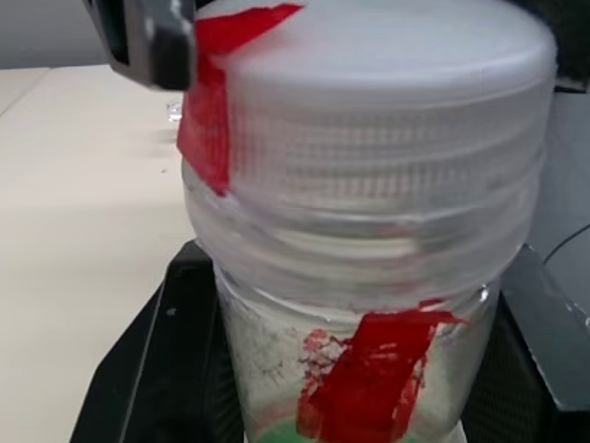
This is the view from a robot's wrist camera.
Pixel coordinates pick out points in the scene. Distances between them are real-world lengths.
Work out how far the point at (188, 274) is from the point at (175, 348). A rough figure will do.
1 cm.
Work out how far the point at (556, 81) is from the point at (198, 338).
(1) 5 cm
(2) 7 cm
(1)
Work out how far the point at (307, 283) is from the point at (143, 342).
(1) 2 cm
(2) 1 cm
(1)
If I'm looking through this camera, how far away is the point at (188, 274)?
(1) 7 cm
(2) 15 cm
(1)
